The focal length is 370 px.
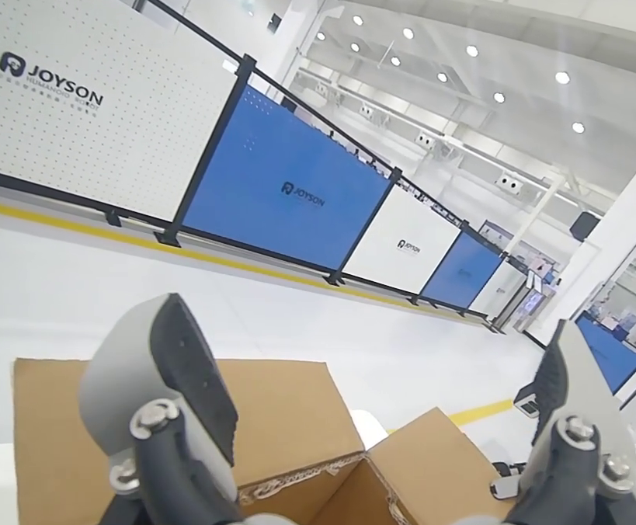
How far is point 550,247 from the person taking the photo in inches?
291.05

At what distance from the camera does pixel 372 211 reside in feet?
10.493

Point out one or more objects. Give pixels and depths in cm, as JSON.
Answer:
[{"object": "box", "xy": [303, 432], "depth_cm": 36.7}]

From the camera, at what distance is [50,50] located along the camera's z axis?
175.0 cm

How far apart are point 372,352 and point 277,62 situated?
8.008 metres

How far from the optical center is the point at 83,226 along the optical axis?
2094 mm

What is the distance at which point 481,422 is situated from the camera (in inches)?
94.73

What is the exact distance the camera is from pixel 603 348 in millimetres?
6109

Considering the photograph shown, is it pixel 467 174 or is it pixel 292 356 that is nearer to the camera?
pixel 292 356

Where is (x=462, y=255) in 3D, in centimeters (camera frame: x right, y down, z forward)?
(172.9, -9.2, 431.1)

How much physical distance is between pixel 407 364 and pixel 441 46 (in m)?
8.090

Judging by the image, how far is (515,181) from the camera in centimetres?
808.4

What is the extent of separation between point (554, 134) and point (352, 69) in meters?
5.013

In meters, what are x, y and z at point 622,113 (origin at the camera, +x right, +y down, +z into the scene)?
(5.896, -2.984, 6.626)

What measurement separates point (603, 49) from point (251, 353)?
318.84 inches

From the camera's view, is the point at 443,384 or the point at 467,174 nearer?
the point at 443,384

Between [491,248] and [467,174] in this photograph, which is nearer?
[491,248]

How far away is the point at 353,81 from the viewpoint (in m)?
9.419
